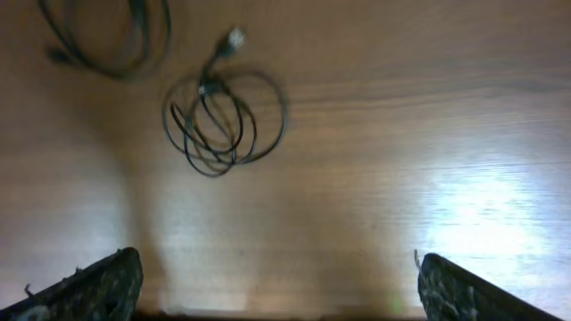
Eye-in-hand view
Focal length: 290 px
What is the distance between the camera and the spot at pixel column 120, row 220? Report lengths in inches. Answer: 16.7 in
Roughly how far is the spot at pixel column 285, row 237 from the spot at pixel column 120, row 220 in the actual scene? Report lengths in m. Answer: 0.245 m
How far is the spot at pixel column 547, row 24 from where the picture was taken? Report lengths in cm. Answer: 25.0 cm
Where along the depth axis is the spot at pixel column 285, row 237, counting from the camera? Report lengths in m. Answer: 0.383 m
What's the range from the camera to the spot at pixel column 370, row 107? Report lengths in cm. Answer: 30.1 cm
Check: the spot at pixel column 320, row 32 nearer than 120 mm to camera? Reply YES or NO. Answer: NO
